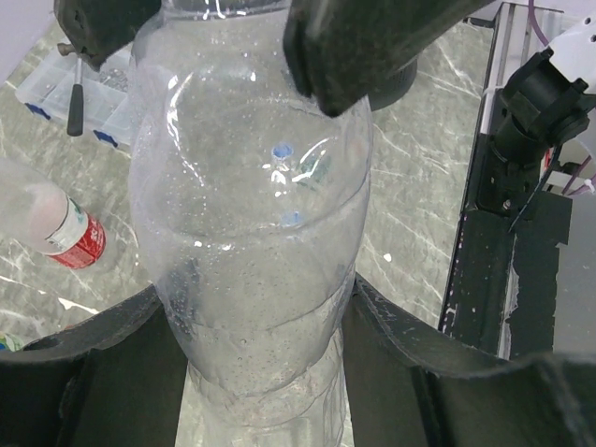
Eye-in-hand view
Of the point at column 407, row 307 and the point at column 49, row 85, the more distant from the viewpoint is the point at column 49, row 85.
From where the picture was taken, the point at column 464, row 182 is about 53.1 cm away.
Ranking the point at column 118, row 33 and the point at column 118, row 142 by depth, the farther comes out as the point at column 118, row 142.
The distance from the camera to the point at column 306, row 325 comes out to 11.3 cm.
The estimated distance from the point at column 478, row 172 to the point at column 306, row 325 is 48.7 cm.
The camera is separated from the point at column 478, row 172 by 53.0 cm.
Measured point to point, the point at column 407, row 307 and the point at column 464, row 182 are 18.7 cm apart.
